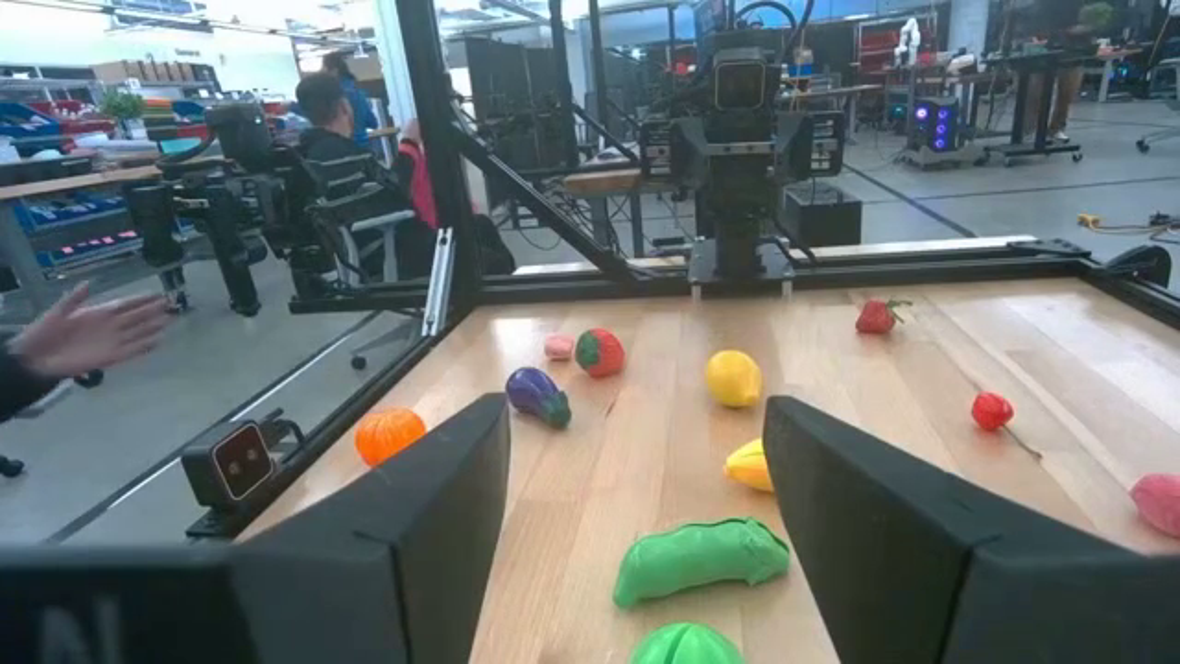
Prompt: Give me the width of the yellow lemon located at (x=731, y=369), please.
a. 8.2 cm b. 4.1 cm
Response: b

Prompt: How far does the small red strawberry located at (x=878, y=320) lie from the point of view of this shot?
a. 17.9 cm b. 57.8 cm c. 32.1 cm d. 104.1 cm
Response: b

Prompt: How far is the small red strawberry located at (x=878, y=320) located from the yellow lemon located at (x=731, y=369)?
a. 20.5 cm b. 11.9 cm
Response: a

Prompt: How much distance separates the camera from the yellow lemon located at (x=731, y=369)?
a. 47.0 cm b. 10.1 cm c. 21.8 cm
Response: a

